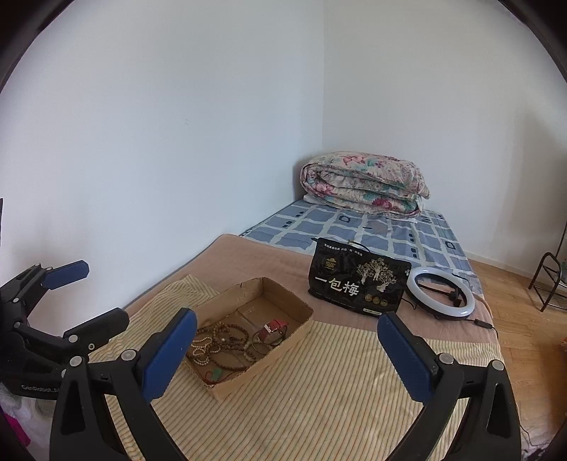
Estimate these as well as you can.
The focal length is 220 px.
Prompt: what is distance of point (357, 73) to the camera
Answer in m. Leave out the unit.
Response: 1.186

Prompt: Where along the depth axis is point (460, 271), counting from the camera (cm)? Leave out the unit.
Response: 66.7

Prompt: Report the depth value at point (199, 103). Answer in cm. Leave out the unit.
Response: 53.1

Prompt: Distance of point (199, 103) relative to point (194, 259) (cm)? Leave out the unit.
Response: 51.5

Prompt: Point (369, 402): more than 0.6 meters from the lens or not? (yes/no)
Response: no

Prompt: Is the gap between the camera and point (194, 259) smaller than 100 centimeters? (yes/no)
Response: yes

